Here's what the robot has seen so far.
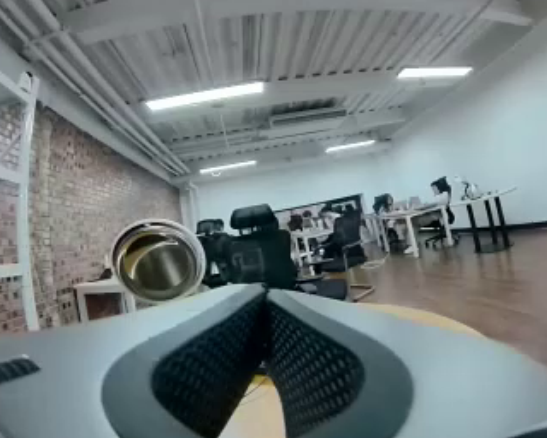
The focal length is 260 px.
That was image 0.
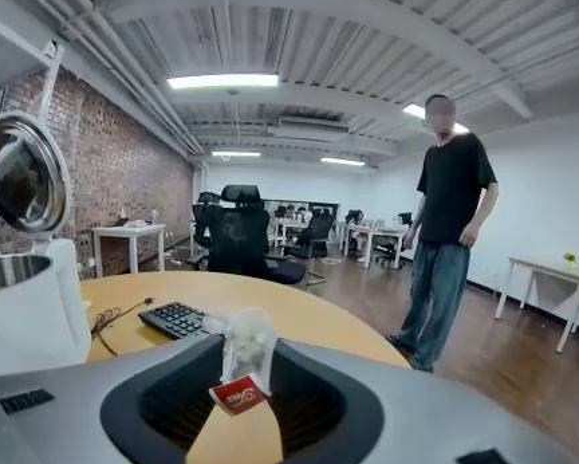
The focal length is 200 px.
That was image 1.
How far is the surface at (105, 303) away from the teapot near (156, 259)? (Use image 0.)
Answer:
Measured in 3D, the distance from the surface at (105, 303) to the teapot near (156, 259) is 2.7 metres.
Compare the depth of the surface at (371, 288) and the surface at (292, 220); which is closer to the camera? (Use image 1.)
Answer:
Comparing the surface at (371, 288) and the surface at (292, 220), the smaller distance from the camera belongs to the surface at (371, 288).
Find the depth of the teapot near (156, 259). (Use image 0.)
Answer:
The teapot near (156, 259) is at a depth of 0.3 metres.
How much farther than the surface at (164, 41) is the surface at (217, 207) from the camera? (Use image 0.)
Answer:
Subtracting the depth of the surface at (164, 41) from that of the surface at (217, 207) gives 2.6 metres.
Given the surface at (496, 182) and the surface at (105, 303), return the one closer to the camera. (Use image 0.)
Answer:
Of the surface at (496, 182) and the surface at (105, 303), the shallower in depth is the surface at (105, 303).
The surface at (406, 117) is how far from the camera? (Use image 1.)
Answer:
The estimated depth of the surface at (406, 117) from the camera is 2.9 metres.
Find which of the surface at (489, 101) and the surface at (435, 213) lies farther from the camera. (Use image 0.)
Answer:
Comparing the surface at (435, 213) and the surface at (489, 101), the more distant object is the surface at (435, 213).
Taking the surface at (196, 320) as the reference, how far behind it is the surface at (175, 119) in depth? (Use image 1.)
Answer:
Along the optical axis, the surface at (175, 119) is offset behind the surface at (196, 320) by 2.3 metres.
